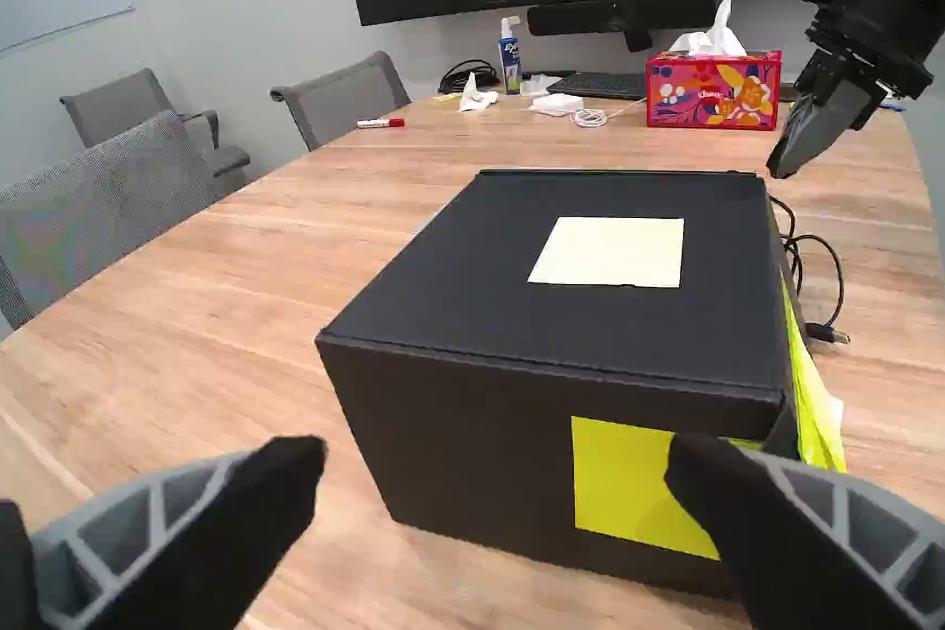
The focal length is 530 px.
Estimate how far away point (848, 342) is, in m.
0.422
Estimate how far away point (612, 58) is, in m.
1.413
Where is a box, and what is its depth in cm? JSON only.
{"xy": [690, 92], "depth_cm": 90.6}
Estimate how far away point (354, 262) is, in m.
0.668
